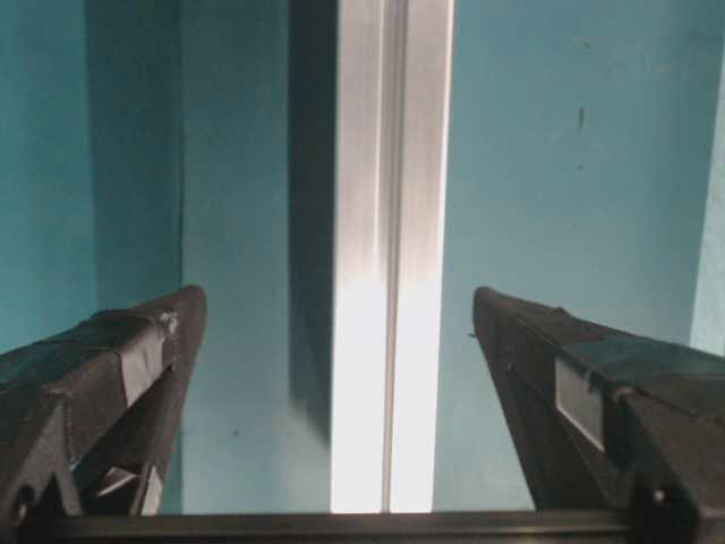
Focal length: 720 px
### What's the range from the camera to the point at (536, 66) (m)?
0.232 meters

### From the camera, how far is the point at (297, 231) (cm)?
23.9 centimeters

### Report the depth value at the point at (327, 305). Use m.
0.242 meters

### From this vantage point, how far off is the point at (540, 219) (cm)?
24.0 centimeters

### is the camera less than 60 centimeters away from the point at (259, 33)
yes

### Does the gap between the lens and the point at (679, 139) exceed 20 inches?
no

